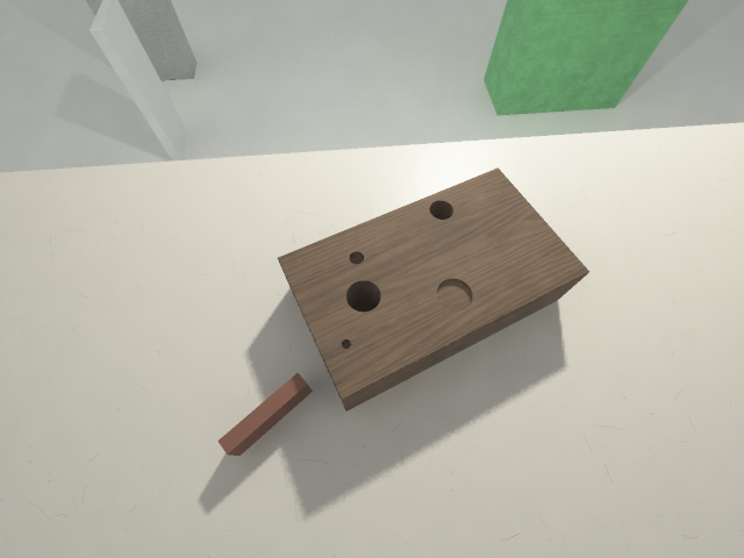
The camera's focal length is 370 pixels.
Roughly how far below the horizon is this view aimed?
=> 63 degrees.
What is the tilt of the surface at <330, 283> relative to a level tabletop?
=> 0 degrees.
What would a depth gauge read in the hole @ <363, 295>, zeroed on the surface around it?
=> 4cm.
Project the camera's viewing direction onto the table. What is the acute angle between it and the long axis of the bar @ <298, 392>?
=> 46 degrees.
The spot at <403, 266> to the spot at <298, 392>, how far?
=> 11cm.
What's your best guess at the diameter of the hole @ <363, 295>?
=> 2cm.
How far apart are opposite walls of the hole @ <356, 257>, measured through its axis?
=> 1cm.
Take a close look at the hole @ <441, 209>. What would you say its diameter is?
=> 2cm.
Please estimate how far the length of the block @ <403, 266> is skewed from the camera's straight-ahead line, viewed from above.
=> 62 degrees.
